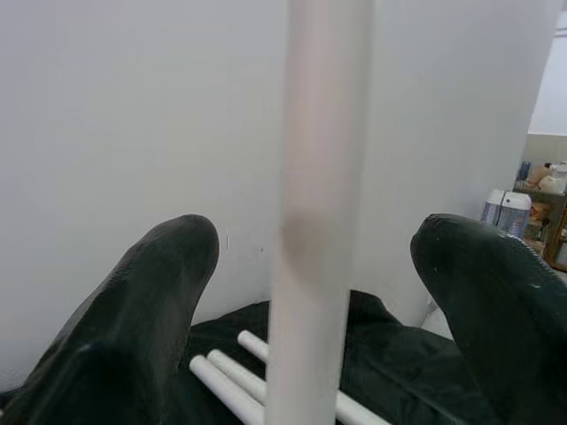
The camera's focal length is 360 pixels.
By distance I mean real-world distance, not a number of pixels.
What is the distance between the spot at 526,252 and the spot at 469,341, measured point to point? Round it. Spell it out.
Two centimetres
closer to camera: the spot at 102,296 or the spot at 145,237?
The spot at 102,296
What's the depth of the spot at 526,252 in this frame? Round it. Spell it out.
Seven centimetres
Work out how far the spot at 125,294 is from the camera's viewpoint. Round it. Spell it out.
Six centimetres
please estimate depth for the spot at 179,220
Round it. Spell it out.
Nine centimetres
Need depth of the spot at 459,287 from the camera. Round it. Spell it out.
Eight centimetres
